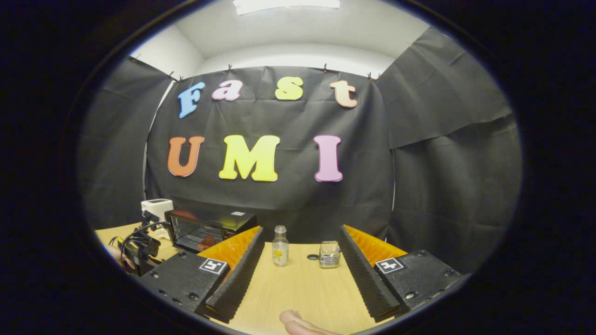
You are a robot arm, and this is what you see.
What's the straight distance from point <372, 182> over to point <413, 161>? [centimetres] 29.8cm.
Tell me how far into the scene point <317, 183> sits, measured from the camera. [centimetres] 82.9cm.
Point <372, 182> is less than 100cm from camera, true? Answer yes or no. Yes.
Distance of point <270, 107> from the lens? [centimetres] 88.4cm.
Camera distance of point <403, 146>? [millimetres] 725mm.
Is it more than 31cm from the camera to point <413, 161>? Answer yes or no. Yes.
